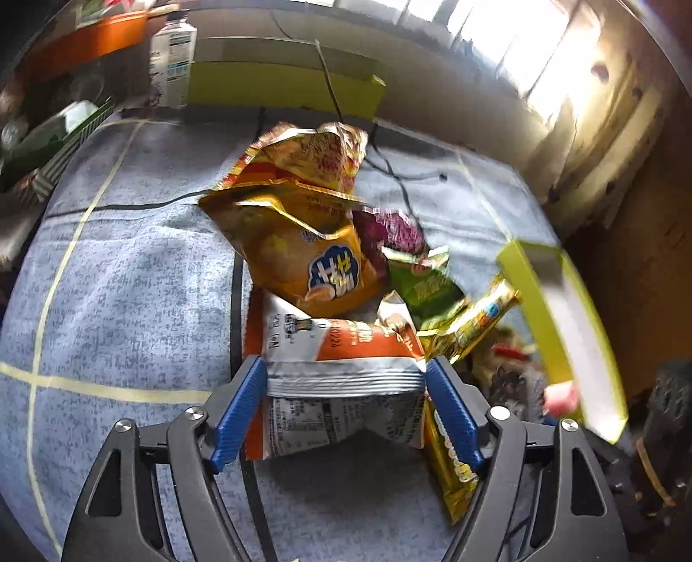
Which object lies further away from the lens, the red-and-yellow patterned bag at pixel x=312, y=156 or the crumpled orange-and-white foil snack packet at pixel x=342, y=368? red-and-yellow patterned bag
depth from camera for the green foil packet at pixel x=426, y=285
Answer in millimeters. 174
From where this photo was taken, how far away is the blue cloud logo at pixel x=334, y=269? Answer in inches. 5.8
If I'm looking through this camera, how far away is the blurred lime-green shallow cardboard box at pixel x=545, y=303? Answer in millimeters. 207
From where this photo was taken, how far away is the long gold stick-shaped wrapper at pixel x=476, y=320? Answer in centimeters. 16.1
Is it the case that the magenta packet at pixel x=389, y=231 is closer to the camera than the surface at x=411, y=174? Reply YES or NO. YES
